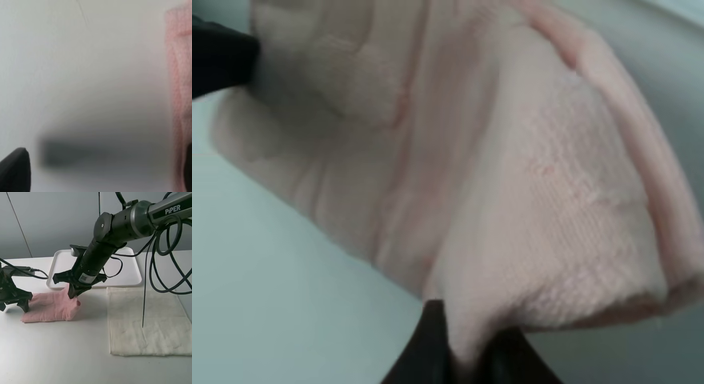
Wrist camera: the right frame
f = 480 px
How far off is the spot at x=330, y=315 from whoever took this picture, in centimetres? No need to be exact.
23 centimetres
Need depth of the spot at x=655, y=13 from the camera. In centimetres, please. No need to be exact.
16 centimetres
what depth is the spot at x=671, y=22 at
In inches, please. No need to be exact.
6 inches
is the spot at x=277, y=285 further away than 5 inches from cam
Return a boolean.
True
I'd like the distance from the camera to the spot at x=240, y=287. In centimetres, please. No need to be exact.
25 centimetres
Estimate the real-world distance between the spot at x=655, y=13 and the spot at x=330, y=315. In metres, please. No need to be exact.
0.18 metres
